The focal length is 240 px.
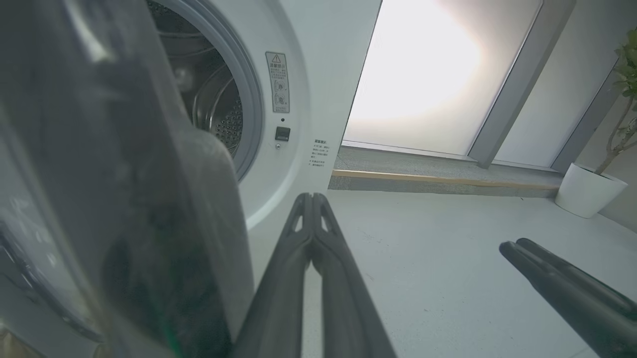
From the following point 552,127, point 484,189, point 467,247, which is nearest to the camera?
point 467,247

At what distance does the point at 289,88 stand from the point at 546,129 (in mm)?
2499

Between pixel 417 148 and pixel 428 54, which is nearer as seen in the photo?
pixel 428 54

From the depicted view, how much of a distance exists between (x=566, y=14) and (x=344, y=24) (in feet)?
6.33

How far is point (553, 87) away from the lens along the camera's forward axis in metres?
1.75

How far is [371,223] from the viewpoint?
1.09 metres

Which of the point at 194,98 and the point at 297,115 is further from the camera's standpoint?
the point at 194,98

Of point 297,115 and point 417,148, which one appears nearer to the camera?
point 297,115

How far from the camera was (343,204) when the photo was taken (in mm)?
1187

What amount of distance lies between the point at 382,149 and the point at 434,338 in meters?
1.12

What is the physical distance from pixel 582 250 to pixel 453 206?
0.73 m

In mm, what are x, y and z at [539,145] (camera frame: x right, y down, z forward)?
(1880, -227, 2018)

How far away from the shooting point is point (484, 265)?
99.2 centimetres

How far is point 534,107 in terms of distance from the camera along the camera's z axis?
5.880 ft

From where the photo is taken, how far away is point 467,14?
4.455 feet

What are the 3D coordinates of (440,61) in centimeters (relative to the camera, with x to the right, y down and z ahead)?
(73.9, -66.5, 145.7)

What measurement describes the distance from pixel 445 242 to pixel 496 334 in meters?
0.40

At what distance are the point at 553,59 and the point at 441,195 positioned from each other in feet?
4.19

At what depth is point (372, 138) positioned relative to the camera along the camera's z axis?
5.279ft

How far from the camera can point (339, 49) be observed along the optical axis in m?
0.33

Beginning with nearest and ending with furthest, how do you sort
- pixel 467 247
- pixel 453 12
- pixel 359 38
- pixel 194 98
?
pixel 359 38, pixel 194 98, pixel 467 247, pixel 453 12

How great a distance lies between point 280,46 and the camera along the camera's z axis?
12.72 inches

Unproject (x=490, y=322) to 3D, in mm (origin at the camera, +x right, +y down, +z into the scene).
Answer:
(543, 468, 745)
